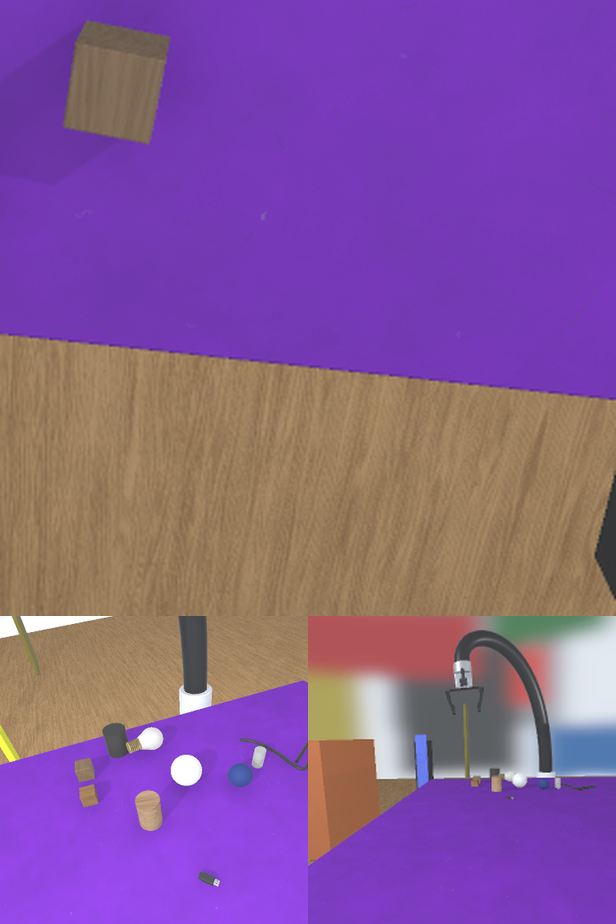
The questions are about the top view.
Find the depth of the cube near column 116, row 81. In centimetres, please. Number only.
37.5

please estimate depth for the point at column 277, row 422
In centimetres, please. Number only.
133.2

quick q: the point at column 253, row 142 farther from cam than the point at column 281, row 442?
no

